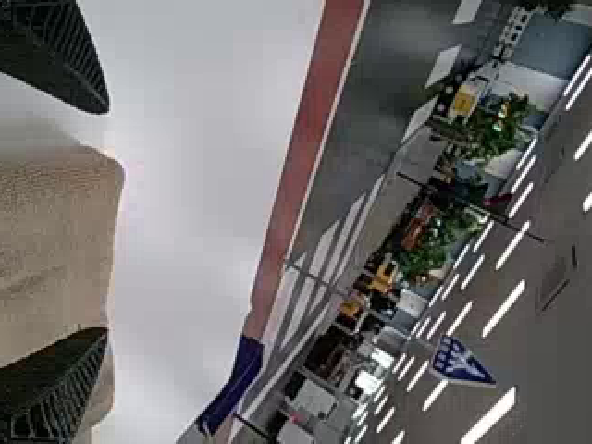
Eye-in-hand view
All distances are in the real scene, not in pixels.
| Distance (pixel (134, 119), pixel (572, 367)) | 473 centimeters |
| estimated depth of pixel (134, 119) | 30 centimeters |
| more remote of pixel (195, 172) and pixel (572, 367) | pixel (572, 367) |
